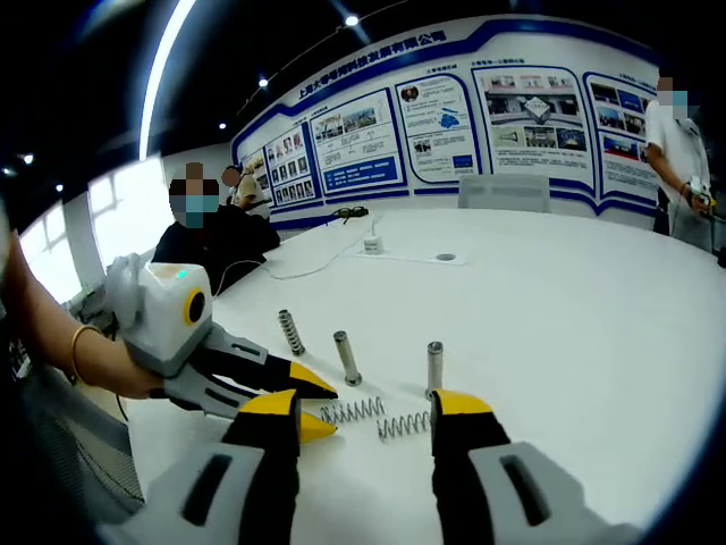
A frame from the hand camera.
Checking: how far is the spot at pixel (538, 446) from my camera right now?
It's roughly 10.8 cm from the lens.
Is the spot at pixel (394, 152) nearer the camera than the spot at pixel (570, 282), or is it the reverse?
Pretty sure it's the spot at pixel (570, 282).
distance from camera to the spot at pixel (522, 153)?
144.7 cm or so.
